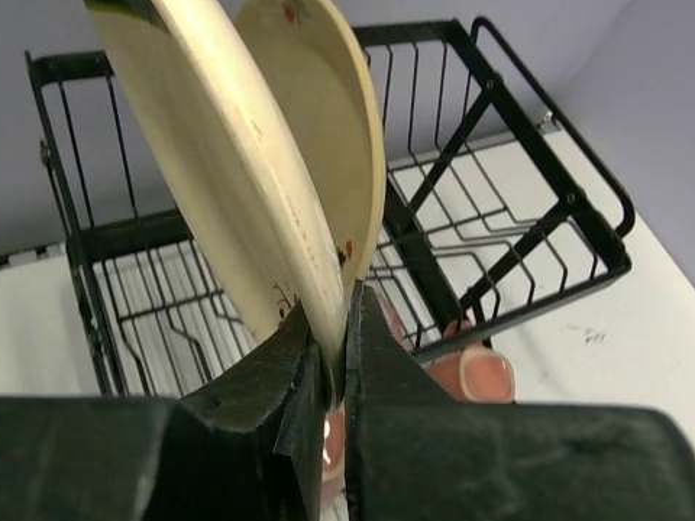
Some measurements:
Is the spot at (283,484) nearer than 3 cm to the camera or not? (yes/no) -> No
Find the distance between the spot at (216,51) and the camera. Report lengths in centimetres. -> I'd estimate 9.6 cm.
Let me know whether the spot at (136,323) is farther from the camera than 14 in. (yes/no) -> Yes
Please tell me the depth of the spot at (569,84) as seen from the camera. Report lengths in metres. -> 0.721 m from the camera.
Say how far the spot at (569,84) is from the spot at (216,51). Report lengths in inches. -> Best guess: 28.6 in.
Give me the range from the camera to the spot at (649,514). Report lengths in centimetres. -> Approximately 3.0 cm.
